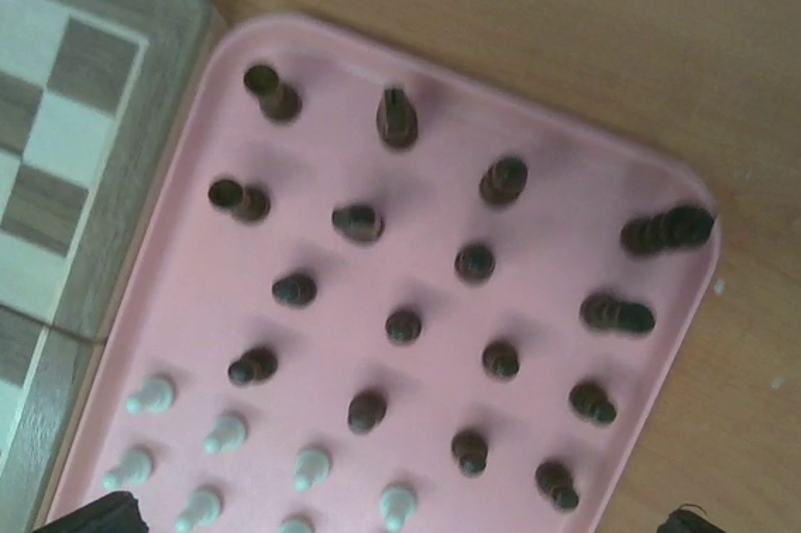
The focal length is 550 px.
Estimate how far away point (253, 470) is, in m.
0.247
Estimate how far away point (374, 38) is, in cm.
23.0
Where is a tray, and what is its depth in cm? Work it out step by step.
Location: (609, 467)
Endpoints: (119, 309), (610, 494)
Span in pixels = sqrt((610 - 119)**2 + (494 - 309)**2) = 525 px
Physical span ~ 22.1 cm
Depth = focal length * physical span / span in pixels = 550 * 22.1 / 525 = 23.2 cm
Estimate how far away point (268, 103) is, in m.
0.210
